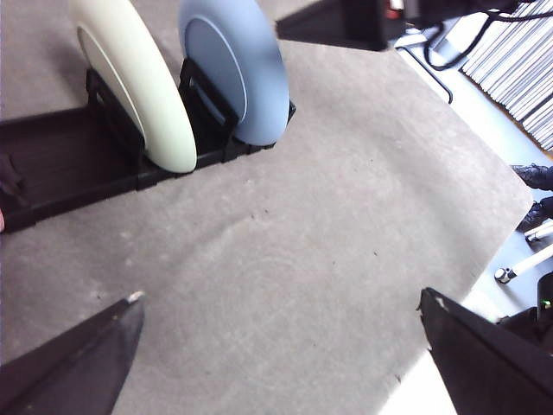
Question: tool tip to the blue plate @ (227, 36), in tool frame
Reply in plain English.
Answer: The blue plate is 2.2 inches left, 3.7 inches up and 12.3 inches forward.

